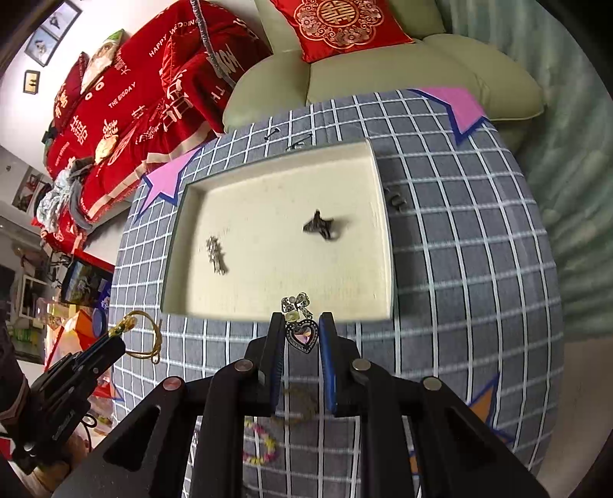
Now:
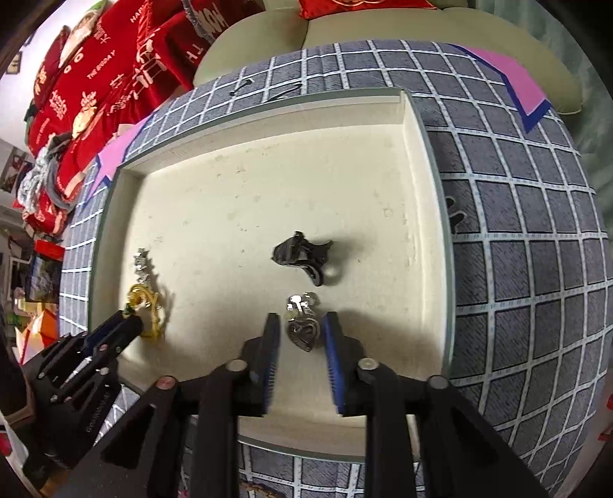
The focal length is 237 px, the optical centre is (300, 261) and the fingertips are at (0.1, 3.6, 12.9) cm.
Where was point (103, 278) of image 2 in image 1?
[177, 262]
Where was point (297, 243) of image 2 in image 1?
[316, 219]
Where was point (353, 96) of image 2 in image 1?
[341, 145]
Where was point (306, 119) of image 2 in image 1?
[316, 157]
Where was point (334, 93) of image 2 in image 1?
[331, 144]
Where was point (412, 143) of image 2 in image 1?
[373, 167]
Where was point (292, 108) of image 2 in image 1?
[308, 152]
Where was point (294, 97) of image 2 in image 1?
[308, 146]
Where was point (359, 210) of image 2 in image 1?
[348, 203]
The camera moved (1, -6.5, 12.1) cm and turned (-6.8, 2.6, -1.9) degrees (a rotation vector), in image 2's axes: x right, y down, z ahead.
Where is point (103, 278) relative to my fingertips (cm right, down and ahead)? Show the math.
Match in image 1: (177, 262)
Lens distortion: too large to triangulate
Depth ~ 18.2 cm
Right of the camera ~ -20.5 cm
Down from the camera ~ 1.7 cm
From the fingertips = (right, down, depth) - fingertips = (-20.5, 1.7, 18.2) - (0.1, 3.6, 12.9) = (-20.6, -1.9, 5.3) cm
Between the fingers? no
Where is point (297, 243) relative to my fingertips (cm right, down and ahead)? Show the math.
Match in image 1: (316, 219)
Lens distortion: small
Without the rotation = (316, 219) rotated by (6.8, -2.6, 1.9) degrees = (307, 190)
Shift in y = 190 - 243 = -53 px
Pixels from centre = 190 - 261 = -71 px
Depth = (focal length * move down - pixels from centre * move ahead) / shift = (237 * (-6.5) - (-71) * 12.1) / (-53) = (-1540.5 - (-859.1)) / (-53) = -681.4 / (-53) = 12.9 cm
Right of the camera = (x - centre x) * depth / focal length = (297 - 300) * 12.9 / 237 = -0.2 cm
Down from the camera = (y - centre y) * depth / focal length = (243 - 261) * 12.9 / 237 = -1.0 cm
From the fingertips = (right, down, depth) - fingertips = (-0.2, -1.0, 12.9) - (0.1, 3.6, 12.9) = (-0.3, -4.6, 0.0) cm
Between the fingers? no
